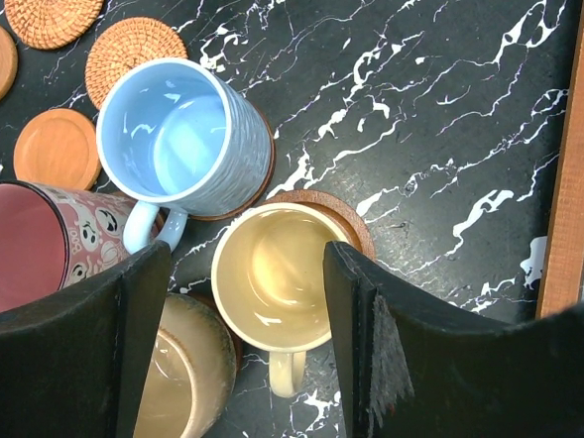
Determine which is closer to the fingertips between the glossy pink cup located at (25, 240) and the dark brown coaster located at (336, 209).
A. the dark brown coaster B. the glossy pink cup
A.
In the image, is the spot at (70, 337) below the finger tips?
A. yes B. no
A.
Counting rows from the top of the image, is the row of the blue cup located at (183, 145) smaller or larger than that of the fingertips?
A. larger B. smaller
B.
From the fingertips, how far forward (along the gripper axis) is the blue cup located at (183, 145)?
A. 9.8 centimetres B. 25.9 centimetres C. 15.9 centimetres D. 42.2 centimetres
C.
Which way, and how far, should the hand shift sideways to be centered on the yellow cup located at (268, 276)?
Right: 1.0 centimetres
